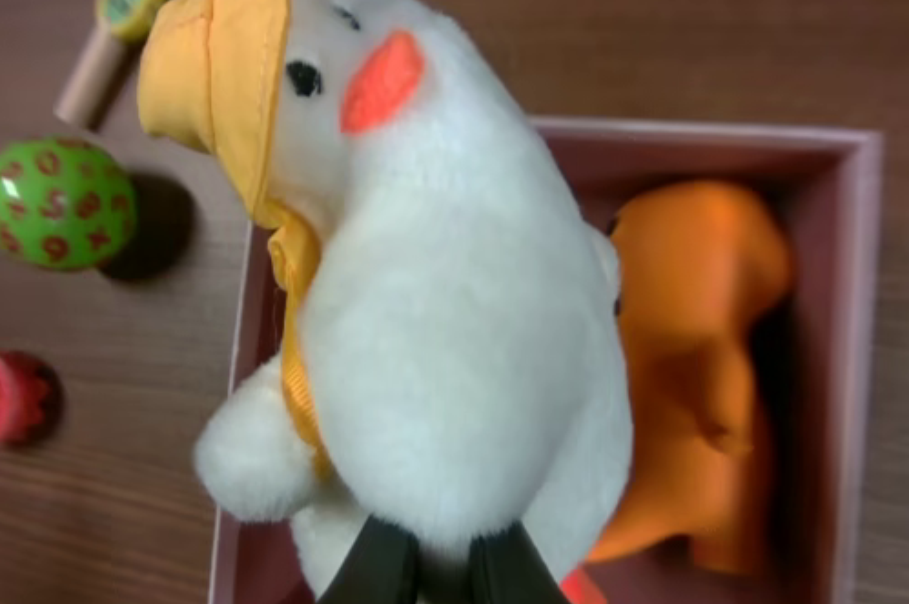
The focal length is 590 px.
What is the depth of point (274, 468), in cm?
9.2
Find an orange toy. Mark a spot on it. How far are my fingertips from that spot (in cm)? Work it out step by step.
Where the fingertips would meet: at (454, 500), depth: about 9.5 cm
Orange toy: at (698, 239), depth: about 20.4 cm
Ahead = object depth - fingertip depth = 20.4 - 9.5 = 10.9 cm
Right of the fingertips: about 8.4 cm
Down from the fingertips: about -5.0 cm
Distance = sqrt(ahead^2 + right^2 + down^2) = sqrt(10.9^2 + 8.4^2 + (-5.0)^2) = 14.6 cm
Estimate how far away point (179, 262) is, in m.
0.311
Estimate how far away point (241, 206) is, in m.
0.307
